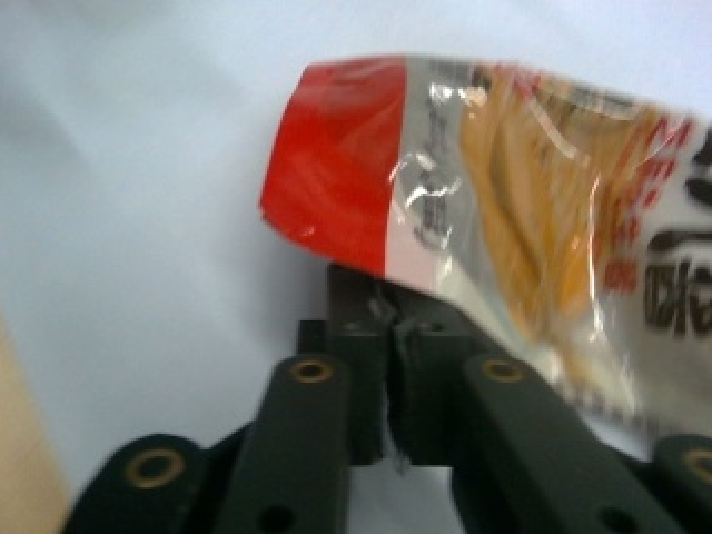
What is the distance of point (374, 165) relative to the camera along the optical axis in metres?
0.089

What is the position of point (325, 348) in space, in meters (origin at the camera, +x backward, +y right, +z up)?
(-0.079, -0.005, -0.013)

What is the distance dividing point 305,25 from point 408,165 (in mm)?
85

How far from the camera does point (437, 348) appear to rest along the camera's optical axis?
3.04 inches

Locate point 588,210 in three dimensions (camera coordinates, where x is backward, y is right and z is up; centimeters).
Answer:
(-9.5, 4.5, 1.1)

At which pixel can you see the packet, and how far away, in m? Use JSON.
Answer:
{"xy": [530, 190], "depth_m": 0.093}

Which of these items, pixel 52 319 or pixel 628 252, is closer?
pixel 628 252

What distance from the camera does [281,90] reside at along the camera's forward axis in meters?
0.140

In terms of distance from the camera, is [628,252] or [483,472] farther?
[628,252]

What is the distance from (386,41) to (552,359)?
104 millimetres

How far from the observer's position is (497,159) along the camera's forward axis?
9.2 cm

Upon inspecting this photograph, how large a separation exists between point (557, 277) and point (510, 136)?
0.028 meters

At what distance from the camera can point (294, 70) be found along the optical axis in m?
0.142

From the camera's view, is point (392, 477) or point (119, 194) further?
point (119, 194)

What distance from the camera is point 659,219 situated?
0.091m

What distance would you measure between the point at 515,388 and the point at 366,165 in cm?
4.6

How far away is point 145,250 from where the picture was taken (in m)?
0.124

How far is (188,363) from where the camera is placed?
11.4 centimetres
